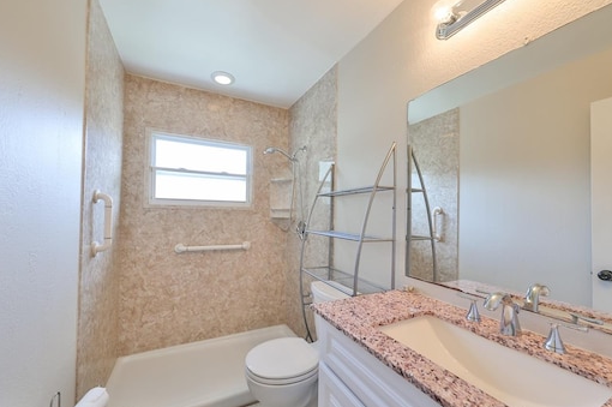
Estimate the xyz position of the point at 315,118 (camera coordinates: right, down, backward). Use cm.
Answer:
(5, -69, -210)

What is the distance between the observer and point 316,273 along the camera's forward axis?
74.6 inches

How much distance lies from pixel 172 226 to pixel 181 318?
79cm

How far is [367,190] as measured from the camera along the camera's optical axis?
144cm

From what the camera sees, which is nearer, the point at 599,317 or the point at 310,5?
the point at 599,317

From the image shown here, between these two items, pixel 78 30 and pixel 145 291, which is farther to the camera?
pixel 145 291

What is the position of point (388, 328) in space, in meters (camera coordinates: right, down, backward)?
(0.28, 0.43, -0.88)

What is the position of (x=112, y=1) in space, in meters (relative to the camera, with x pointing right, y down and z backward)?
(-1.02, -1.05, -1.26)

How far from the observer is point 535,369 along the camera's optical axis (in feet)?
2.32

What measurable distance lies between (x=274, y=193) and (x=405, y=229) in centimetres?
140

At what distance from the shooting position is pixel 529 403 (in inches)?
26.9

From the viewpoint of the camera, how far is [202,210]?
214 centimetres

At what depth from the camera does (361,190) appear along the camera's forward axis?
144 cm

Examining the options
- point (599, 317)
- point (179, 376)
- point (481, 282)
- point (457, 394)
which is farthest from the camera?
point (179, 376)

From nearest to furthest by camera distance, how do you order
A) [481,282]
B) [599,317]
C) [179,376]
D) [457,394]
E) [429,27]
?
[457,394]
[599,317]
[481,282]
[429,27]
[179,376]

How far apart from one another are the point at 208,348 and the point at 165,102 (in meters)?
2.09

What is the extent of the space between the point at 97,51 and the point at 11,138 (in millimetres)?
942

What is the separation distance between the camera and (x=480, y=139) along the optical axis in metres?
1.05

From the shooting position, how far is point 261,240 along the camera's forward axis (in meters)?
2.37

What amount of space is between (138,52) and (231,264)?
1.75 metres

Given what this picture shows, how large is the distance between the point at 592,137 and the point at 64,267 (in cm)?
184

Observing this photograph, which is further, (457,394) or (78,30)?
(78,30)

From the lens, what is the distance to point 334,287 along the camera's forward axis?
1.53 m
